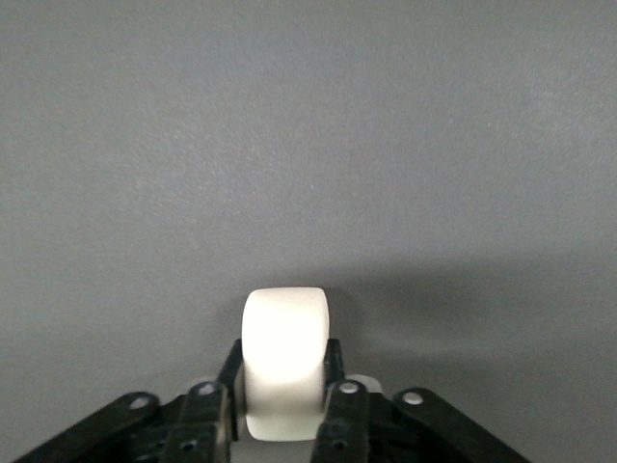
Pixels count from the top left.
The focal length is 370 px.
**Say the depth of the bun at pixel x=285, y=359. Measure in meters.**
From the lens, the bun at pixel x=285, y=359 is about 0.136 m away.

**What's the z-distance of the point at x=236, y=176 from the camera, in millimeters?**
Seen from the camera, the point at x=236, y=176 lies at a depth of 176 mm.

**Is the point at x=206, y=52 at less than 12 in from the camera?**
yes

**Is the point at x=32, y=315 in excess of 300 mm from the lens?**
no

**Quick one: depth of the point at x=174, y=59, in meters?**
The camera is separated from the point at x=174, y=59 by 0.175 m.

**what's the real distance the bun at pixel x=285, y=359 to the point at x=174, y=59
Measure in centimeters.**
Between the bun at pixel x=285, y=359 and the point at x=174, y=59, the distance is 14.5 cm.

